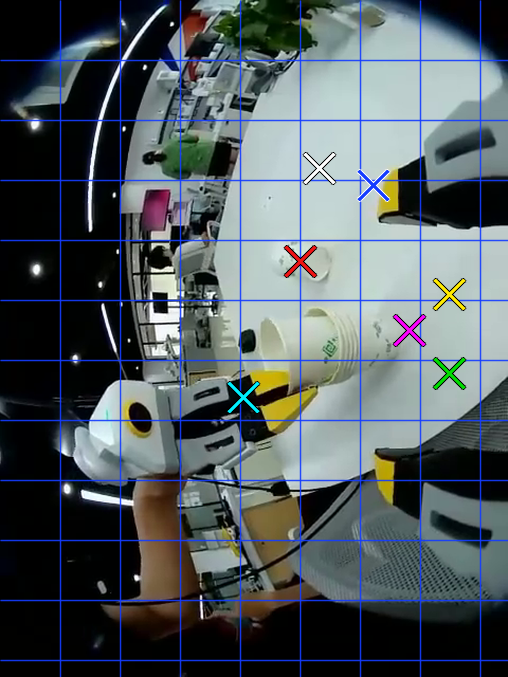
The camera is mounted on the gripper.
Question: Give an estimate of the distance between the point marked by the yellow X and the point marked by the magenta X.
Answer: About 64 mm, straight-line.

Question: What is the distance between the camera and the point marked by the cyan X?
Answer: Estimated at 178 mm.

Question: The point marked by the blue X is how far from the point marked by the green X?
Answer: Just about 251 mm.

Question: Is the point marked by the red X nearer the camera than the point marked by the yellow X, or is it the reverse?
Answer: The point marked by the yellow X.

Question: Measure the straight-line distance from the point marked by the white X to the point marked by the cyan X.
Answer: roughly 406 mm

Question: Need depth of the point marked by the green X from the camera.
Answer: Its depth is about 167 mm.

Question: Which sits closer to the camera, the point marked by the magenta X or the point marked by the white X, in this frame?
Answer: the point marked by the magenta X

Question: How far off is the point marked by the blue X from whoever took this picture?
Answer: Roughly 227 mm.

